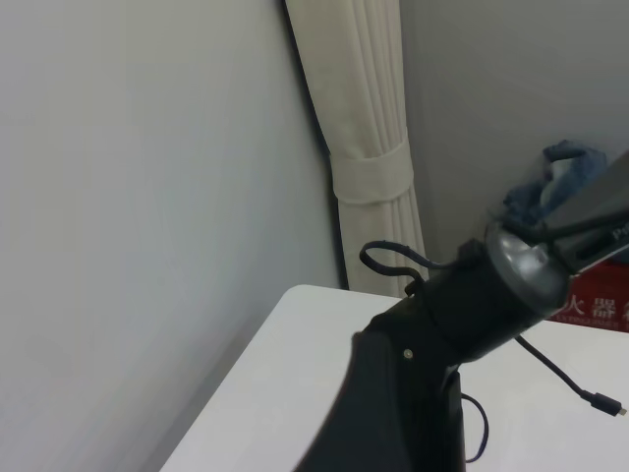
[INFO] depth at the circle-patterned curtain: No circle-patterned curtain in this image
[INFO] curtain (x, y): [369, 147]
